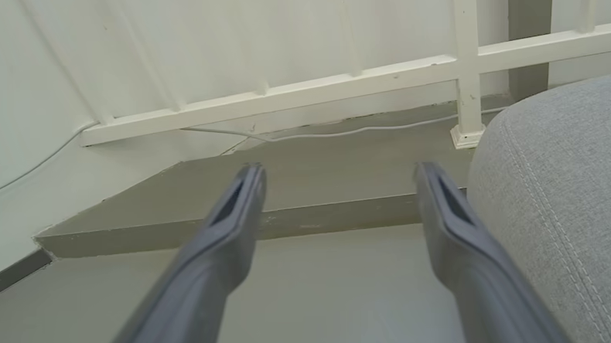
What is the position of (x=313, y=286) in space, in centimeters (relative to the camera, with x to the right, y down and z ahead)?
(1.5, 19.9, 66.5)

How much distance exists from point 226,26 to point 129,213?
50.1 cm

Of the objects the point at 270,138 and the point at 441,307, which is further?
the point at 270,138

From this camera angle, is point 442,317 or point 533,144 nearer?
point 533,144

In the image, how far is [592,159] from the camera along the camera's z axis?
0.848 ft

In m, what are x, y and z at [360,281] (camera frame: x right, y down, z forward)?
(0.094, 0.186, 0.646)

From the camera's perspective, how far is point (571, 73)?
31.34 inches

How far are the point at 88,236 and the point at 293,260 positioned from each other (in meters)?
0.497

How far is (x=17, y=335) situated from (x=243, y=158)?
580 mm

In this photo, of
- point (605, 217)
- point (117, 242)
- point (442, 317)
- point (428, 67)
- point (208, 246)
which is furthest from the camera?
point (117, 242)

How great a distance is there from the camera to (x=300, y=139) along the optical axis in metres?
0.950

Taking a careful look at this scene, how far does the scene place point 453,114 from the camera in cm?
84.8

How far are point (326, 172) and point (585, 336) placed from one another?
617 millimetres

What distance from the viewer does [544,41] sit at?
607mm

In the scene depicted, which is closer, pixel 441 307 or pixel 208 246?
pixel 208 246

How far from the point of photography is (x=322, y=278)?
673 mm

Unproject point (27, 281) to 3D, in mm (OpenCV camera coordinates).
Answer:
(-652, 258, 921)

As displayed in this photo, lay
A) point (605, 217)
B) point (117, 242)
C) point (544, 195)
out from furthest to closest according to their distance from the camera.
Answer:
point (117, 242)
point (544, 195)
point (605, 217)

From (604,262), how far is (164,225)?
776mm

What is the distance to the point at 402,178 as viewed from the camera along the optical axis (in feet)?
2.339

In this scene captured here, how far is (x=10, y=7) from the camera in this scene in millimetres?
731

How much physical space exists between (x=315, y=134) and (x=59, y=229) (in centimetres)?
64.9

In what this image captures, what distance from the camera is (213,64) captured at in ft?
3.238
